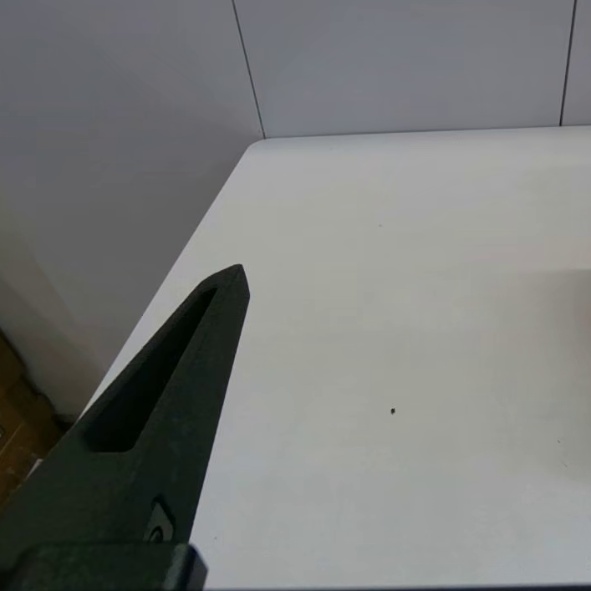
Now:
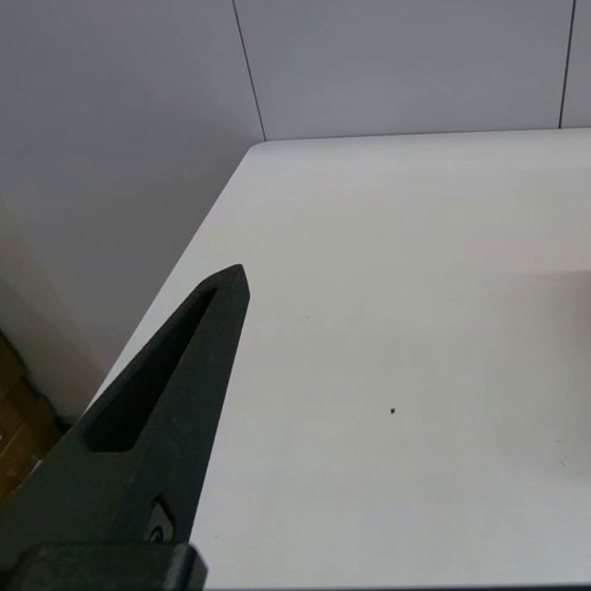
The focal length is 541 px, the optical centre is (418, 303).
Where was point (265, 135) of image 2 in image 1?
[264, 133]
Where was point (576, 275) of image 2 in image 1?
[577, 274]
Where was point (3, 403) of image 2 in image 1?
[2, 401]
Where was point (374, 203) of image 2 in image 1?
[374, 201]
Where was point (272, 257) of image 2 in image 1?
[272, 255]
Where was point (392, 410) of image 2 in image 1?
[392, 410]
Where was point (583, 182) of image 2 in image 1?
[584, 181]
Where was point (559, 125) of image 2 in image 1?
[560, 123]
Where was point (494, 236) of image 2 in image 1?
[495, 235]
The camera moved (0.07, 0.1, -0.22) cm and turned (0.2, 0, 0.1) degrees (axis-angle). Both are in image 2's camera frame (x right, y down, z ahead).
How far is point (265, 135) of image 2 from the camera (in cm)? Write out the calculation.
Same point in image 1: (264, 133)
Lens distortion: small
Without the rotation = (264, 133) rotated by (-0.2, 0, -0.1) degrees = (264, 135)
Disparity in x = 264 - 265 = -1 px, too small to triangulate
Depth by eye: about 74.7 cm
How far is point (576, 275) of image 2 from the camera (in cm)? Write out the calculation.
Same point in image 1: (577, 274)
Lens distortion: small
Without the rotation = (577, 274) rotated by (-0.2, 0, -0.1) degrees = (577, 276)
Disparity in x = 577 - 576 = 1 px, too small to triangulate
Depth by eye: about 48.1 cm
